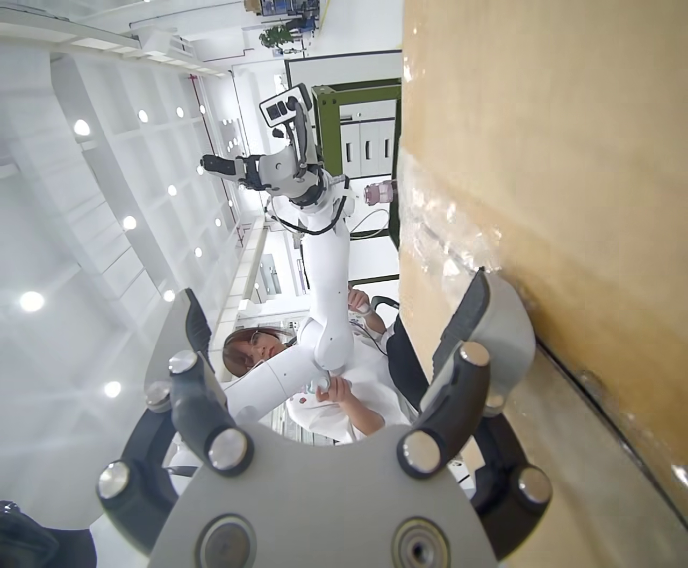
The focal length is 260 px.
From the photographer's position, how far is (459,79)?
9.4cm

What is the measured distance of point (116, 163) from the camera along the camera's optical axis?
12.593ft

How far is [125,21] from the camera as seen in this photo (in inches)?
146.99

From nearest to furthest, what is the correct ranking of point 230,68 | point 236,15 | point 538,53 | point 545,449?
1. point 538,53
2. point 545,449
3. point 236,15
4. point 230,68

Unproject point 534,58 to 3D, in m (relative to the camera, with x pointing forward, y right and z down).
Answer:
(0.060, 0.053, -0.056)

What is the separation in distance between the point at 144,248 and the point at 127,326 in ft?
4.625

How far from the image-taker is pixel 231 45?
483.2 cm

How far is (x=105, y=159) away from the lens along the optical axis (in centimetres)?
377.0

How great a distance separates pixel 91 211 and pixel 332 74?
4.019m

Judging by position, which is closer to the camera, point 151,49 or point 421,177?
point 421,177

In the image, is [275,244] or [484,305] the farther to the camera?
[275,244]

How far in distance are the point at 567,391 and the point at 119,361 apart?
477.7 centimetres

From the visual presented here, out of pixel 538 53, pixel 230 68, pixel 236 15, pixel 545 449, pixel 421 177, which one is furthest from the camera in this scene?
pixel 230 68

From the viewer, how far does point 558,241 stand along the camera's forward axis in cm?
6.7

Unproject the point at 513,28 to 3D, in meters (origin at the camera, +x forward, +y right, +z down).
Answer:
(0.063, 0.051, -0.068)

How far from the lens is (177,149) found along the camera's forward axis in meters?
5.154

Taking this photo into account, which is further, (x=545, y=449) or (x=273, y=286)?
(x=273, y=286)

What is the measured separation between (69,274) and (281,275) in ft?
12.058

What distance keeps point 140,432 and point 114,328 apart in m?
4.770

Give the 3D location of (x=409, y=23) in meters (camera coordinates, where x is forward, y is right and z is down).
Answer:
(0.123, 0.040, -0.129)

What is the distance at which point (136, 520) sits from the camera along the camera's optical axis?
1.96 inches

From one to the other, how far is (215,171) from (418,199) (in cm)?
24.8

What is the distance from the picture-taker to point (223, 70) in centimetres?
522.3
